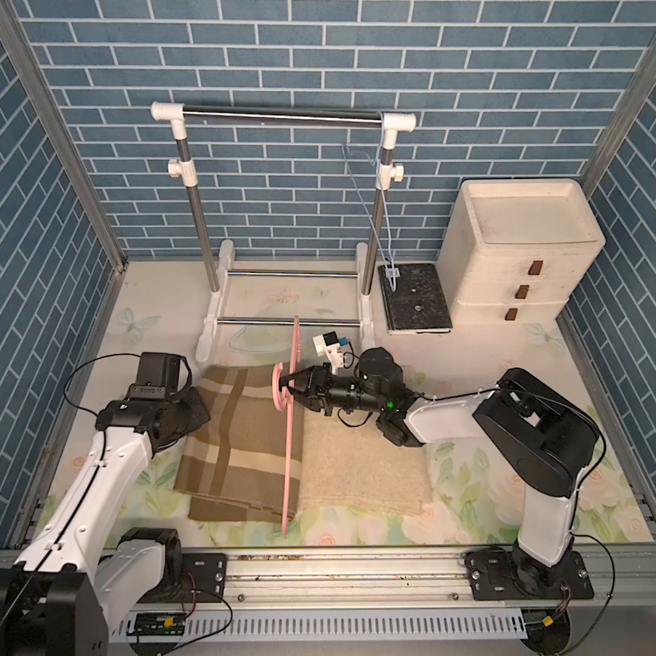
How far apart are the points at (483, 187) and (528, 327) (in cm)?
36.0
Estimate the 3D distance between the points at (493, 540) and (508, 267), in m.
0.529
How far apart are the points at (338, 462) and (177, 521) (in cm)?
31.0
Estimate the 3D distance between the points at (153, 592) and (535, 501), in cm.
52.4
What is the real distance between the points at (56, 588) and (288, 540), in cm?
47.0
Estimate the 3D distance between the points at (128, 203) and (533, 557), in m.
1.104
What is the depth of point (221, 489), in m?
0.806
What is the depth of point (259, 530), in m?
0.802
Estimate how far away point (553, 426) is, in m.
0.523
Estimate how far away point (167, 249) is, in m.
1.247
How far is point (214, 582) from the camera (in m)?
0.740
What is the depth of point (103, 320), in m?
1.168
